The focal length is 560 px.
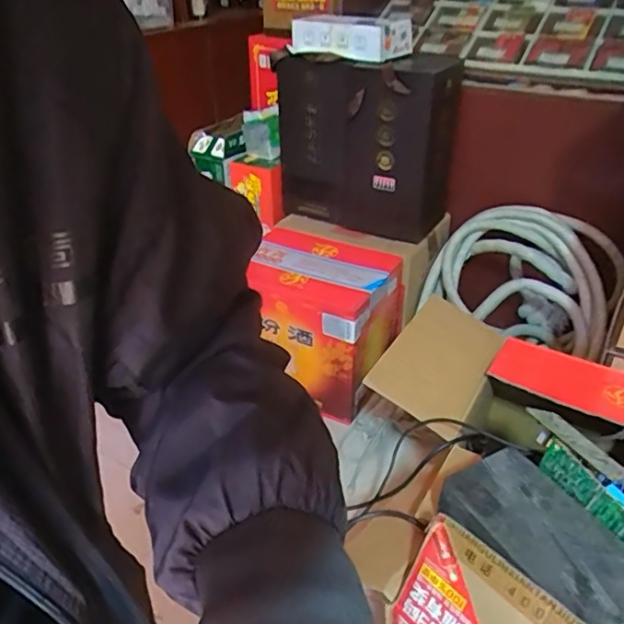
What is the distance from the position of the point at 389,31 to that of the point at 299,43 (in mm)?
213

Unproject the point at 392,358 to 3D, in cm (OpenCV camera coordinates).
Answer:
(11.8, 6.8, 81.6)

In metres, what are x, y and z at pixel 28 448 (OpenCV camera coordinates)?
(-0.128, 0.062, 0.253)

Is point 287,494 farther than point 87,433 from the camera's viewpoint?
No

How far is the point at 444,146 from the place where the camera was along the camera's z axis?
1.116 meters

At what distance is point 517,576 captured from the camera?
0.496 meters

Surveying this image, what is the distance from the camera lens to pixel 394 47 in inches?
41.99

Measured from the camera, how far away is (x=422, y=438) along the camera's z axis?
111.4 centimetres

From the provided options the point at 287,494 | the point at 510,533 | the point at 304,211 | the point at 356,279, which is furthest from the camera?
the point at 304,211

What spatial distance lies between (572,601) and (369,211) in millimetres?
896

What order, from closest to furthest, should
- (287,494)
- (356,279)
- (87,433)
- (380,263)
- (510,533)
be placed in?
(287,494), (87,433), (510,533), (356,279), (380,263)

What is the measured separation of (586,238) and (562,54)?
37.8 cm

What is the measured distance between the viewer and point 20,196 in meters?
0.204

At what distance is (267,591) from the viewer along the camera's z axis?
0.680 ft

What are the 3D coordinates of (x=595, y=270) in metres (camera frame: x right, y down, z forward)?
(0.576, -0.085, 1.134)

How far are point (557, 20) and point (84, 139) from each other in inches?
42.98

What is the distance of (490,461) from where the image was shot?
61.0cm

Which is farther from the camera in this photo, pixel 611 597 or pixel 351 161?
pixel 351 161

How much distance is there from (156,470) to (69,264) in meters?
0.102

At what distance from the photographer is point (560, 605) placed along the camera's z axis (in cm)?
46.9

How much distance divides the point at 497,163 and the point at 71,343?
3.899 ft

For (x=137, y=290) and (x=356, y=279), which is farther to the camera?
(x=356, y=279)

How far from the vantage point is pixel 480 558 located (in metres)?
0.519
